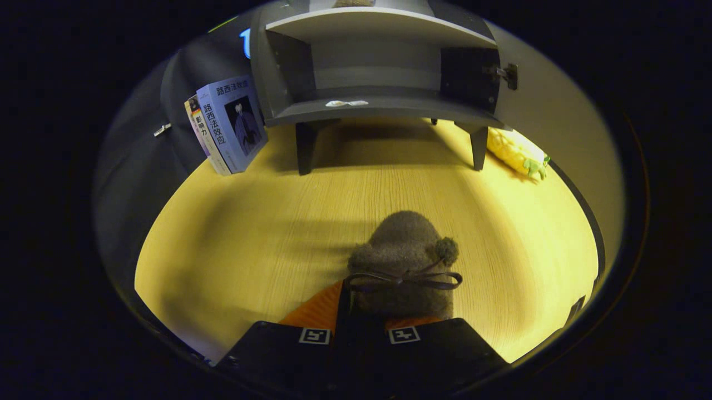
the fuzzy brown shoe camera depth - 130 millimeters
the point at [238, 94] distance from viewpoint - 260 millimeters
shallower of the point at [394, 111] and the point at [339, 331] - the point at [339, 331]
